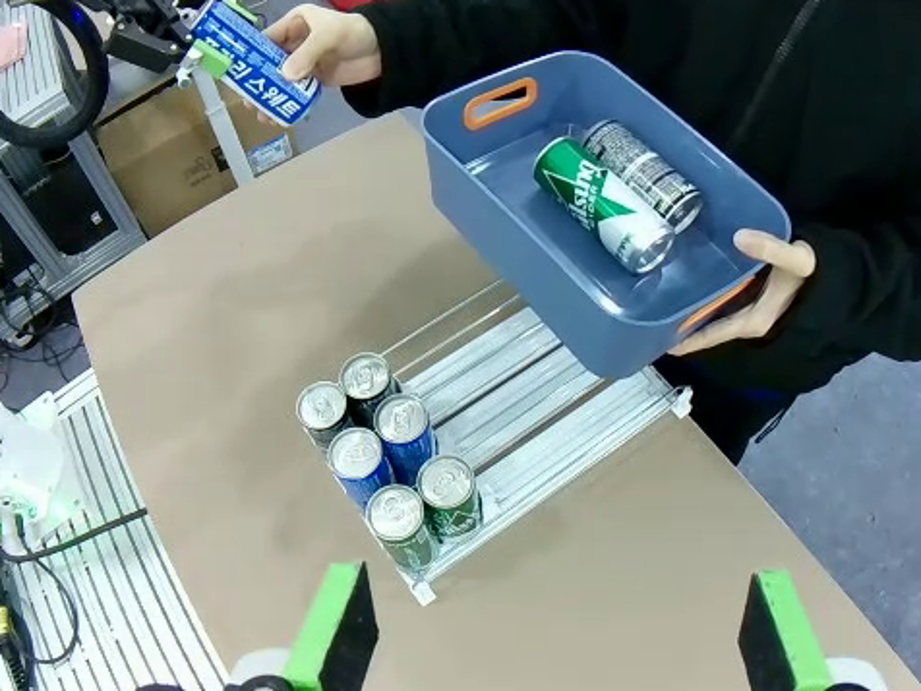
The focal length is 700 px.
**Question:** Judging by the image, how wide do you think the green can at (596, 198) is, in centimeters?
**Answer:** 4.9

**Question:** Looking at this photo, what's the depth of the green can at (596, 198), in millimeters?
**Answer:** 564

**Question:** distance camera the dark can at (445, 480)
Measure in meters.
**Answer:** 0.619

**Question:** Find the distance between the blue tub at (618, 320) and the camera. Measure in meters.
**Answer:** 0.485

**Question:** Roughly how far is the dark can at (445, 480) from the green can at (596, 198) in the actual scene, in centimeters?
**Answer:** 28.0

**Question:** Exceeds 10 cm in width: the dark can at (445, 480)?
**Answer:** No

